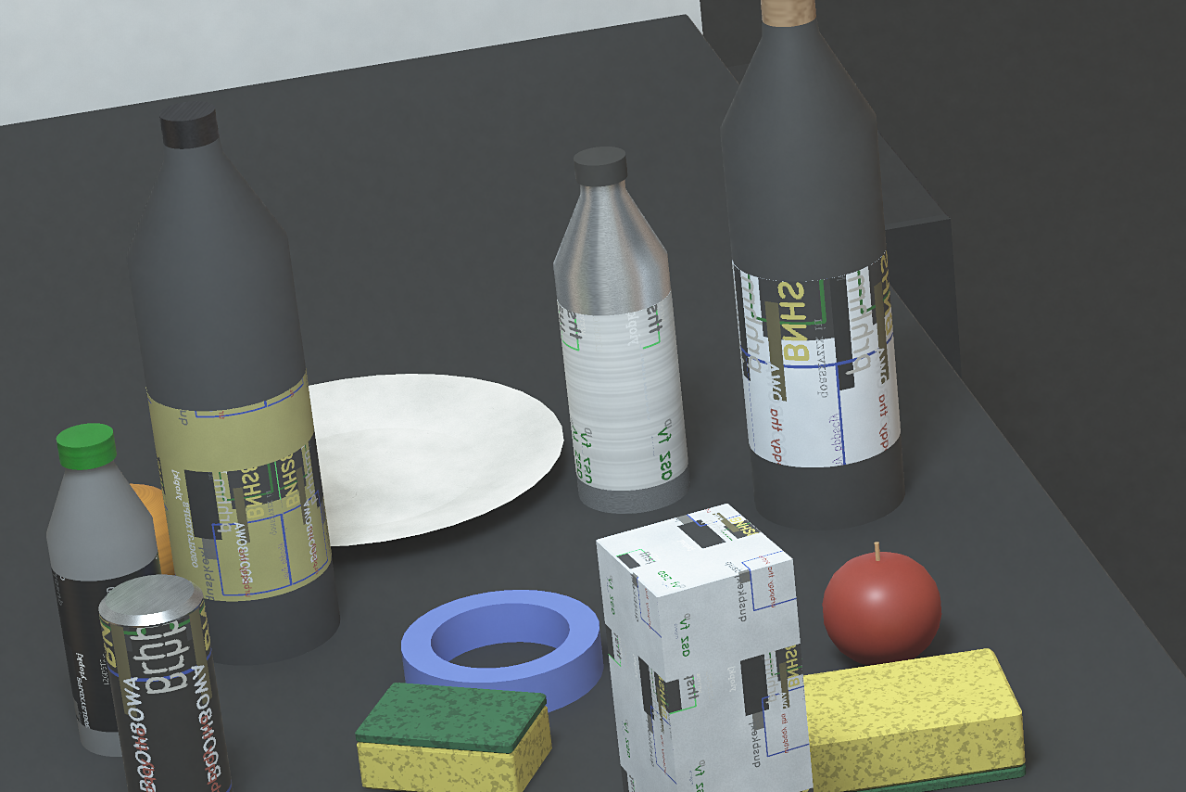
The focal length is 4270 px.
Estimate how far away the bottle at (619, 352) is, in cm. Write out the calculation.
Real size ≈ 21.7 cm
Opposite edges: (598, 146), (636, 512)
Apparent size = √((636 - 598)² + (512 - 146)²) = 368 px
Depth = focal length · real size / apparent size = 4270 · 21.7 / 368 = 251.8 cm
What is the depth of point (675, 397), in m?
2.483
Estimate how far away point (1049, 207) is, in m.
5.357
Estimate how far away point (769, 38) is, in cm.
236.1
